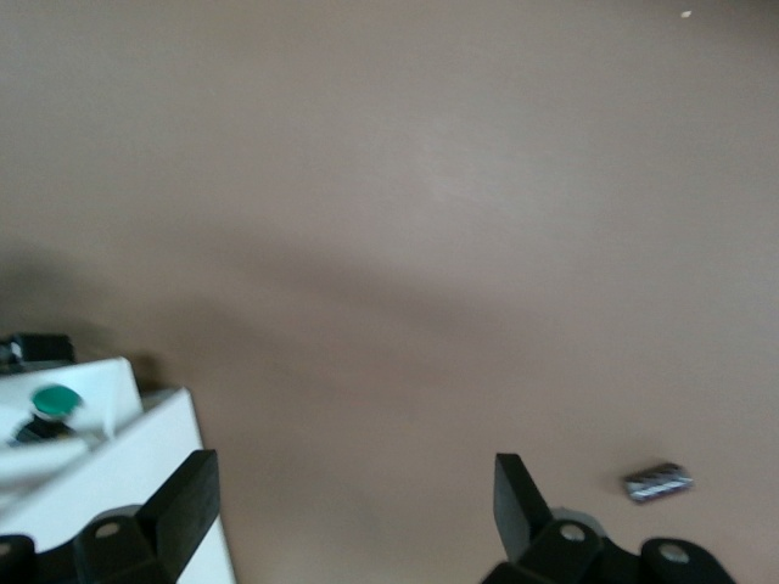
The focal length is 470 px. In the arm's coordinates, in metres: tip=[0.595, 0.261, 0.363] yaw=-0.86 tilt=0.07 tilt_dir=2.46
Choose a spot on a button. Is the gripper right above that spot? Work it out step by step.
Button: at (51, 399)
Going straight down, the gripper lands at: (401, 305)
Offset right in the image ≈ -0.312 m
Offset up in the image ≈ -0.065 m
Image right, in the arm's axes = (cos(yaw), sin(yaw)) = (cos(-0.86), sin(-0.86)) = (0.652, -0.758)
Image up, in the arm's axes = (-sin(yaw), cos(yaw)) = (0.758, 0.652)
Move = offset right · image right + offset up · image up = -0.312 · (0.652, -0.758) + (-0.065) · (0.758, 0.652) = (-0.253, 0.194) m
New position = tip + move = (0.595, 0.261) + (-0.253, 0.194) = (0.342, 0.455) m
Distance to move = √((-0.253)² + 0.194²) = 0.319 m
Lined up (within 0.02 m)? 0.319 ≥ 0.02, so no
